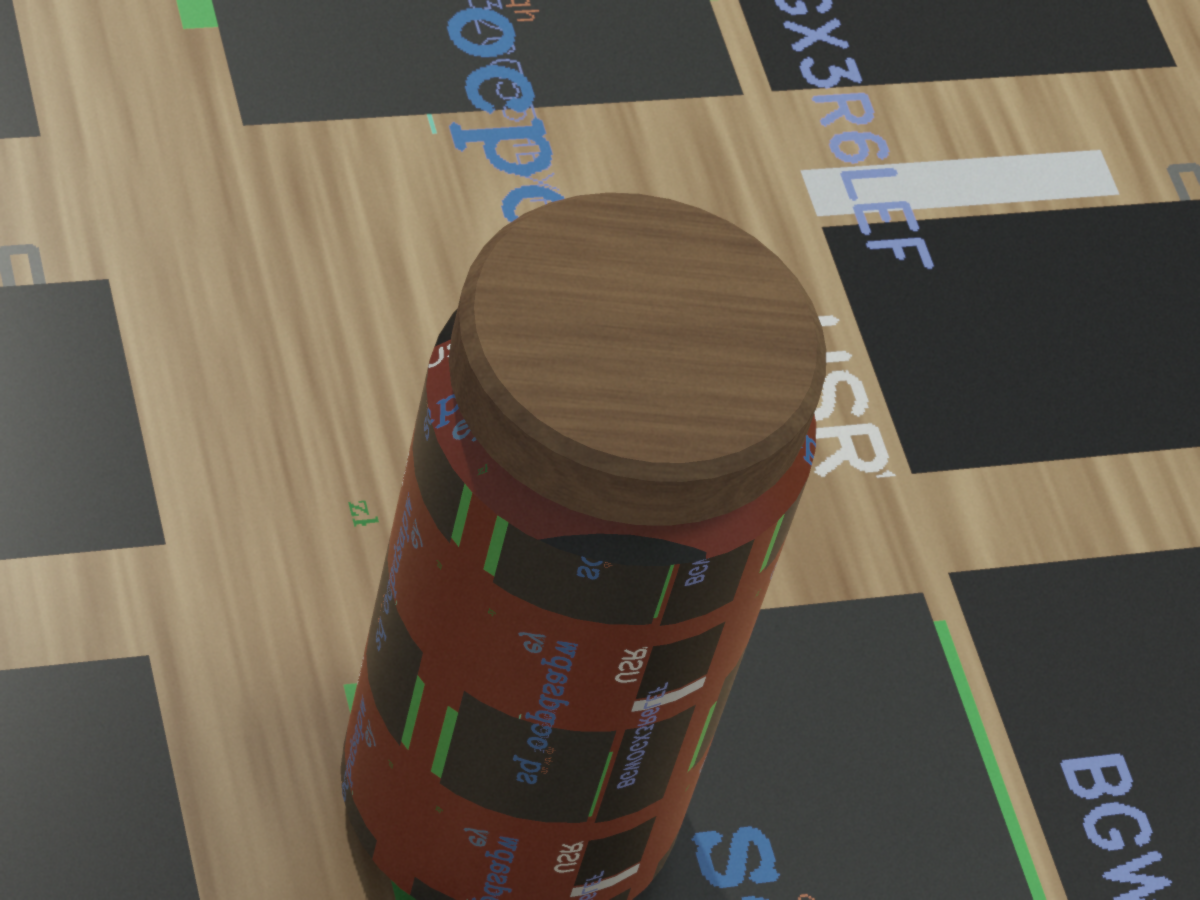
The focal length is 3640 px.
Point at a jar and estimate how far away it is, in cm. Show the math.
Pixel: (579, 549)
Edge pixels: (394, 516), (763, 598)
Apparent size = √((763 − 394)² + (598 − 516)²) = 378 px
True size ≈ 6.1 cm
Distance = focal length × true size / apparent size = 3640 × 6.1 / 378 = 58.7 cm
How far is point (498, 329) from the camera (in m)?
0.552
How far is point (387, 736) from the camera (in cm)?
61.8
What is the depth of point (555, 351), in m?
0.551
